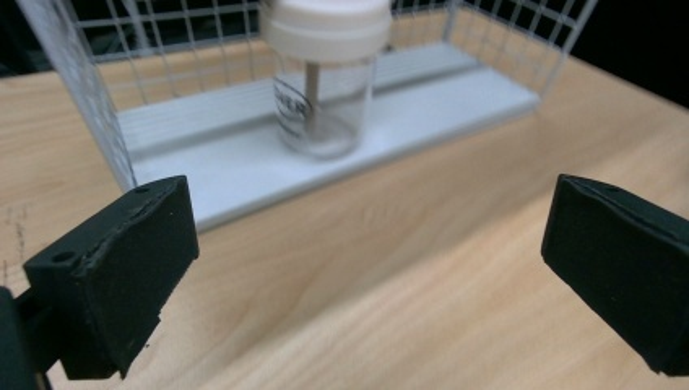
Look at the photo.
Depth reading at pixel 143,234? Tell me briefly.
Its depth is about 6.4 centimetres.
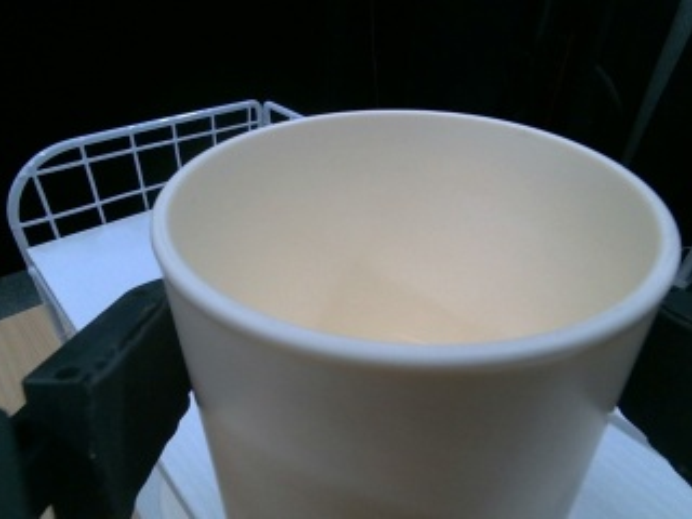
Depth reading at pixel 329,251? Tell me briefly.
Its depth is about 12.9 centimetres.
